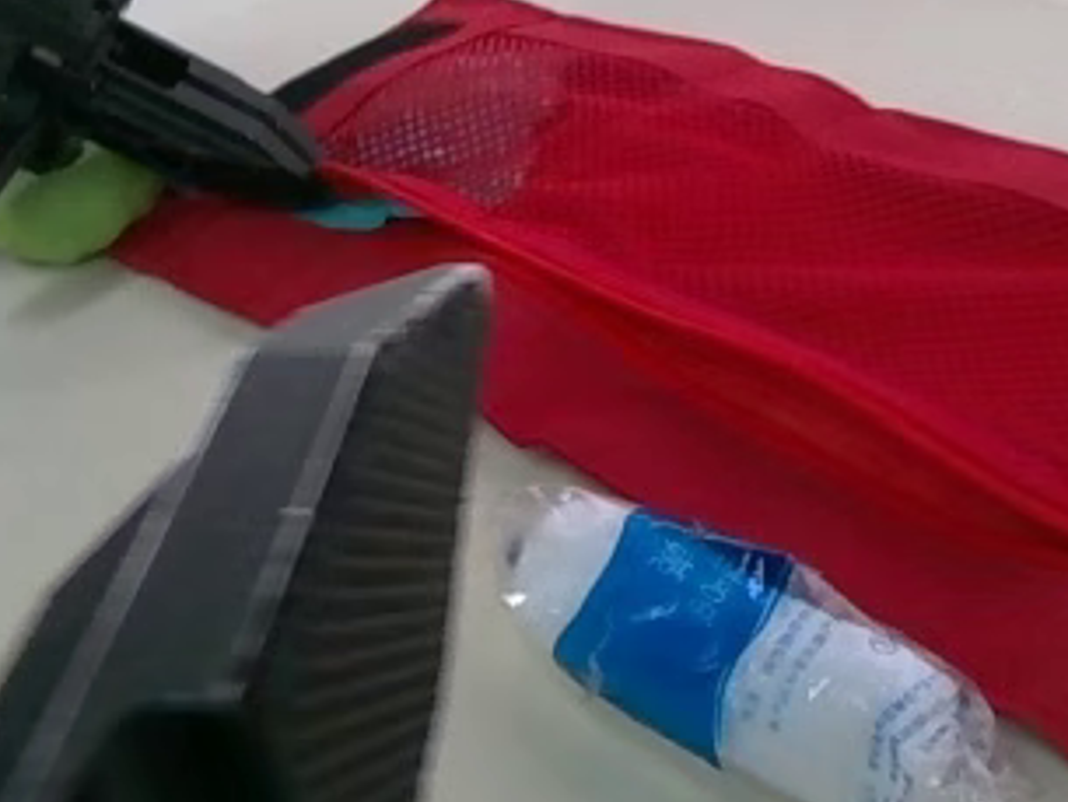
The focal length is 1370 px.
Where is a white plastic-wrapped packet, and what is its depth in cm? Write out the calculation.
Pixel: (716, 639)
Opposite edges: (516, 537), (999, 792)
Size in the image = √((999 - 516)² + (792 - 537)²) = 546 px
Real size ≈ 9.9 cm
Depth = focal length × real size / size in the image = 1370 × 9.9 / 546 = 24.8 cm
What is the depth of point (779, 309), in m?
0.347
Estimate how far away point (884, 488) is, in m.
0.296
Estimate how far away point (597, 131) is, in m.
0.420
